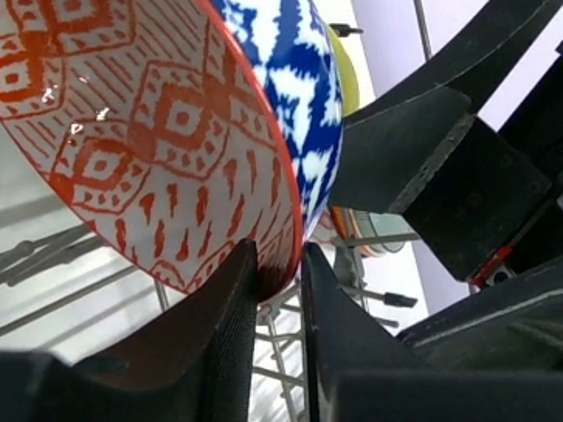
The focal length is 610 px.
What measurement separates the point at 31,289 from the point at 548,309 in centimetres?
23.4

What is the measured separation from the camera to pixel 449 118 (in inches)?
8.41

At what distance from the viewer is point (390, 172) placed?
0.717ft

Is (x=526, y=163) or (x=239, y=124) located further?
(x=526, y=163)

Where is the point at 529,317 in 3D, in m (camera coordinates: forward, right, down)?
(0.155, 0.064, 0.027)

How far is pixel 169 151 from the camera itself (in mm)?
195

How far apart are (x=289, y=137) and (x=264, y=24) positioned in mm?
22

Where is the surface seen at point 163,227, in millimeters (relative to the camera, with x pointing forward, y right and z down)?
(197, -38, 5)

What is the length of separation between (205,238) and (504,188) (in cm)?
10.8

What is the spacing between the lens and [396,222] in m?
0.504

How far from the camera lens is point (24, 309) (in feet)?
0.948

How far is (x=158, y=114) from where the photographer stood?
193 mm

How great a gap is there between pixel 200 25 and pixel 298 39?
0.058 m

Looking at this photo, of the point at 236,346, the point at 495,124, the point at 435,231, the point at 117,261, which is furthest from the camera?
the point at 495,124

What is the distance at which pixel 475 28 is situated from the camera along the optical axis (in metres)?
0.211

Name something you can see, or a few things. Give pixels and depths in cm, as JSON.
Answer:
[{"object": "bowl", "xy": [120, 69], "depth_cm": 18.9}]

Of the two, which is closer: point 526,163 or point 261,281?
point 261,281

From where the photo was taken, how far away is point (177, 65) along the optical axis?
0.181 meters
